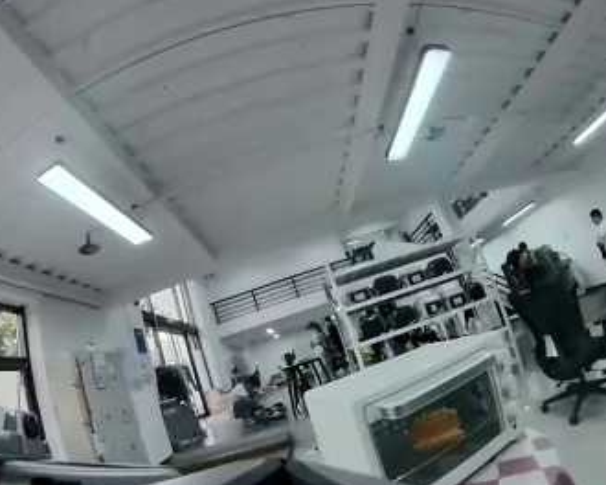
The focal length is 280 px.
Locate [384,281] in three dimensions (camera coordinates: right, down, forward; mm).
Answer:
(960, 435, 3175)

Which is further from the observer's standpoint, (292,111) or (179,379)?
(179,379)

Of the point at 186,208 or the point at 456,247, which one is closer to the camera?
the point at 186,208

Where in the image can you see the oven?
[415, 410]

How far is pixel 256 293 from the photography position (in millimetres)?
4381

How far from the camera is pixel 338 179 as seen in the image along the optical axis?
337.0cm

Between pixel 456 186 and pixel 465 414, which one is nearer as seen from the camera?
pixel 465 414

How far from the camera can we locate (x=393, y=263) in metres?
3.33

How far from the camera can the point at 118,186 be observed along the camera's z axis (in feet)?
6.81

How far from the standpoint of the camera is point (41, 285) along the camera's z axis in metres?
2.47

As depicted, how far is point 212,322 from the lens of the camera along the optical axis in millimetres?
4151

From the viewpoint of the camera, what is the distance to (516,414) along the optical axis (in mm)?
448

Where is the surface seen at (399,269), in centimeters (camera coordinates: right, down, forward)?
(119.3, 29.6, 336.0)

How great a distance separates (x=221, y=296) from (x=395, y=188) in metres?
3.14

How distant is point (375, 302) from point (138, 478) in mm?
3076

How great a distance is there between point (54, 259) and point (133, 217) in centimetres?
152.7

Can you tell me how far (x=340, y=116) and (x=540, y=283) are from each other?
204.5 cm

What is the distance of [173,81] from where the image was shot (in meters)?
1.67
